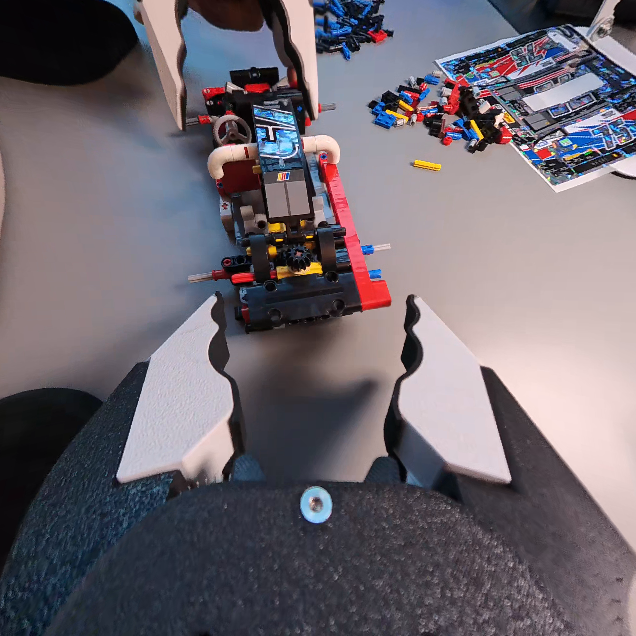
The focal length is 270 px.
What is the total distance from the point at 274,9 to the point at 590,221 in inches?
11.74

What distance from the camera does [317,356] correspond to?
17.2 cm

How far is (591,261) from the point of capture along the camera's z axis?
20.7 cm

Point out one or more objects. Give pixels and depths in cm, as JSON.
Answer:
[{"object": "white pipes", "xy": [223, 158], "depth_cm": 14.9}, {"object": "red side beam", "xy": [344, 220], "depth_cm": 15.7}, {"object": "grey bench", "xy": [482, 309], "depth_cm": 18.9}, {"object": "lego car", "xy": [292, 206], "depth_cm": 13.7}, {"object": "steering wheel", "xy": [231, 132], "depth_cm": 16.9}, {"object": "sticker sheet", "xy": [550, 89], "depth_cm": 27.8}]

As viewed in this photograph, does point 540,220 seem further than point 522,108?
No

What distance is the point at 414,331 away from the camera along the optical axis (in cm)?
10.2

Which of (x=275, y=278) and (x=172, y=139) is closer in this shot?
(x=275, y=278)

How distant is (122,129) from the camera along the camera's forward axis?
240 mm

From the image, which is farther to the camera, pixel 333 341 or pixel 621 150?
pixel 621 150

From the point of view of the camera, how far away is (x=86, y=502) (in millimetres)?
53

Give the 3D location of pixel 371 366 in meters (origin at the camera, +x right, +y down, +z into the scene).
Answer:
(0.034, 0.031, 0.170)

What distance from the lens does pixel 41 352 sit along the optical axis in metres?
0.165

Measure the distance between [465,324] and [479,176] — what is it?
0.478ft

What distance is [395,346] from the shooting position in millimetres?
176

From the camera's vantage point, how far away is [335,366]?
0.170 metres

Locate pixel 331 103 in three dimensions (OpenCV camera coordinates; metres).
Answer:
(0.014, -0.214, 0.266)

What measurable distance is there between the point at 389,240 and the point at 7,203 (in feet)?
0.969

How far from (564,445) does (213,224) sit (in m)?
0.275
